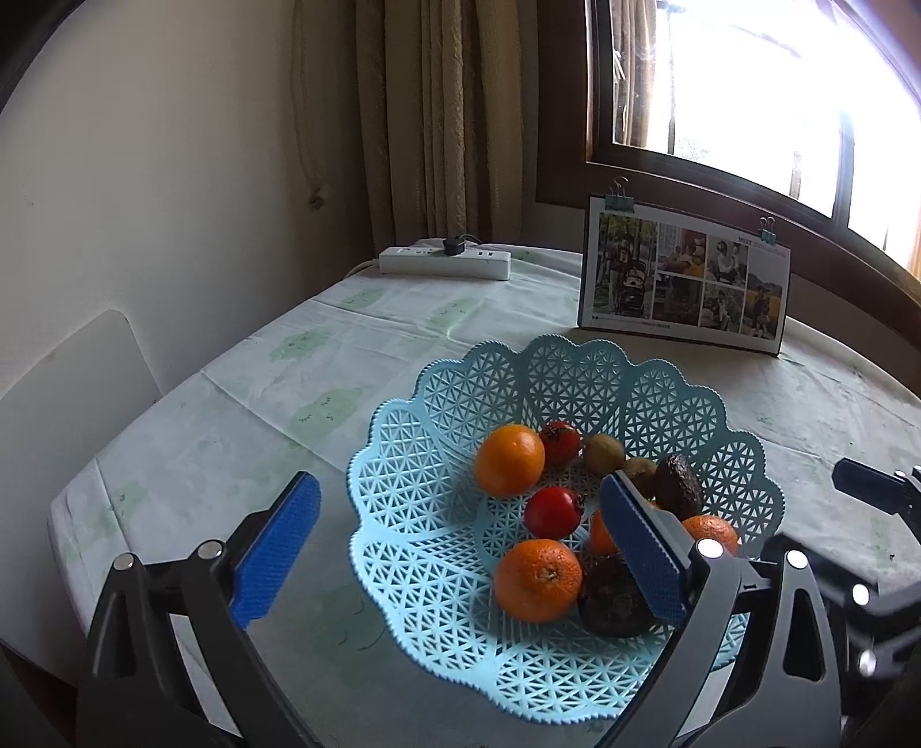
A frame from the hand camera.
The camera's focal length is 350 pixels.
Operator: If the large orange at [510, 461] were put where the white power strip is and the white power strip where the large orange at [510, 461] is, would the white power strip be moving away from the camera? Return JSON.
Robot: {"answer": "no"}
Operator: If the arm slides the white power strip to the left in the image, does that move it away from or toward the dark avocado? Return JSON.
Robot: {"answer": "away from"}
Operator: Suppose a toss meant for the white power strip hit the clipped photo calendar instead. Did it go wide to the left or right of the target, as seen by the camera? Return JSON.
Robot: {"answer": "right"}
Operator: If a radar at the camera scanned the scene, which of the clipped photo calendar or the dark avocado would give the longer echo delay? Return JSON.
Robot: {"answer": "the clipped photo calendar"}
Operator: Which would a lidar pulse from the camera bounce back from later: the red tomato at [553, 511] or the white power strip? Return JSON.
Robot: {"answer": "the white power strip"}
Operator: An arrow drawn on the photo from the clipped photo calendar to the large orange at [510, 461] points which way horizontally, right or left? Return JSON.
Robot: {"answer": "left"}
